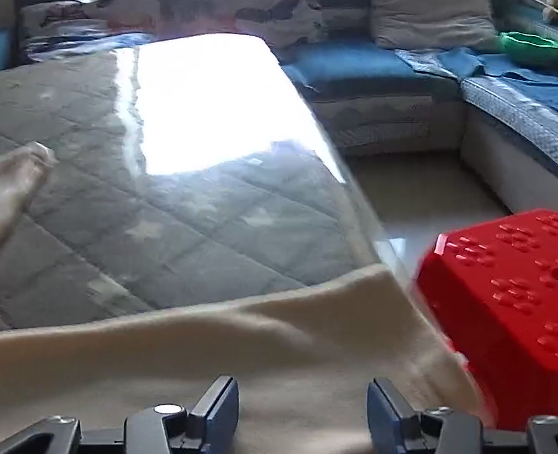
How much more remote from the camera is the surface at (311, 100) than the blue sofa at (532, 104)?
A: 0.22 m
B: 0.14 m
A
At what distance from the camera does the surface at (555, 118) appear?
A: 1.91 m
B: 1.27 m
B
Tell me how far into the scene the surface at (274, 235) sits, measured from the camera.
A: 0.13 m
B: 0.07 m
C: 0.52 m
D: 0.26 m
D
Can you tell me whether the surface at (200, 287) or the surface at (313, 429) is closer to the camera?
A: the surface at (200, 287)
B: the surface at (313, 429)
B
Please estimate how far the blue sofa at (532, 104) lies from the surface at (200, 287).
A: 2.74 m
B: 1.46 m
B
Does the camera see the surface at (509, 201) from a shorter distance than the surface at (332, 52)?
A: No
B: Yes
B
